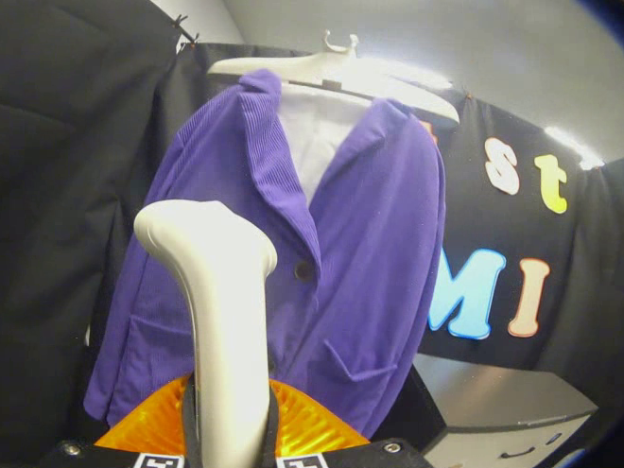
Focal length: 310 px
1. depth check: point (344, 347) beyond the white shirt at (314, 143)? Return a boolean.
False
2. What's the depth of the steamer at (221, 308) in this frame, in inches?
5 in.
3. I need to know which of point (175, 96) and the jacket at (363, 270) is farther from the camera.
Point (175, 96).
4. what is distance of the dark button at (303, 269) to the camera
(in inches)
12 in.
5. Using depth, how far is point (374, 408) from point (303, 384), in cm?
11 cm.
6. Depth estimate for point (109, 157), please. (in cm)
75 cm.
